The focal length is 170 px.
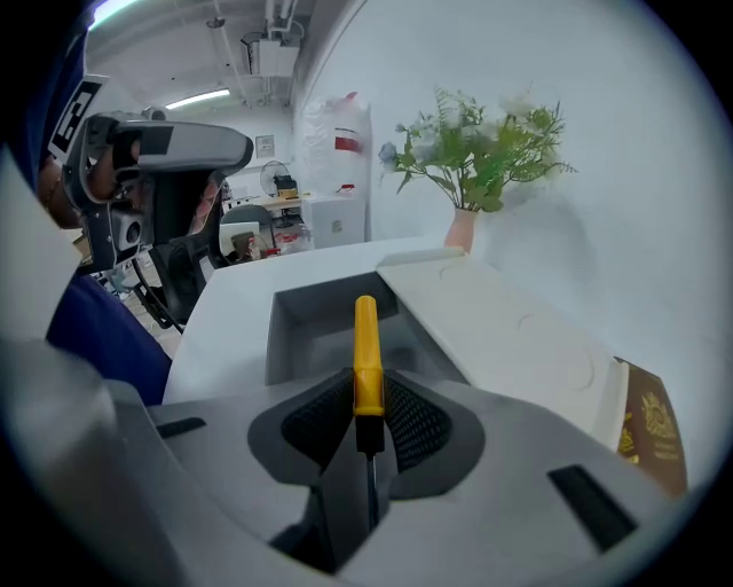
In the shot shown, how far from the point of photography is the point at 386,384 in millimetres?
102

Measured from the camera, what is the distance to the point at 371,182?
0.783 meters

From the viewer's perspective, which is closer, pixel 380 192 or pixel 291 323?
pixel 291 323

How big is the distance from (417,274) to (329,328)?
12.2 centimetres

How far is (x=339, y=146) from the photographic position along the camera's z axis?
672 millimetres

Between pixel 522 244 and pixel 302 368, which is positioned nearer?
pixel 302 368

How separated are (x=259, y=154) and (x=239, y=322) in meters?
5.789

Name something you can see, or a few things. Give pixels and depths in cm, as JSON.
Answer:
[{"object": "screwdriver", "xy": [367, 343], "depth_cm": 12.2}]

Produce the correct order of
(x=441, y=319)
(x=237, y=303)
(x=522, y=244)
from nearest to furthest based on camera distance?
(x=441, y=319), (x=237, y=303), (x=522, y=244)

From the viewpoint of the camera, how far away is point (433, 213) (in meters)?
0.508

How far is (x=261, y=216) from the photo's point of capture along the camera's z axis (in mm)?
1354

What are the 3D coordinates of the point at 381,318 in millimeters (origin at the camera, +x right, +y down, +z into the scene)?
(18, 39, 219)

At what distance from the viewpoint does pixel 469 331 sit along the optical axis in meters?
0.120

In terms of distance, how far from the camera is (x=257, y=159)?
366.8cm

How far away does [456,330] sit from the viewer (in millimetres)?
121

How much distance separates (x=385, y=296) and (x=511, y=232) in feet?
1.104

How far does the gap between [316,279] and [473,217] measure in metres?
0.316

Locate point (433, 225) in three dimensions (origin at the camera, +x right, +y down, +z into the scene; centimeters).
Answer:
(21.1, -20.2, 52.0)
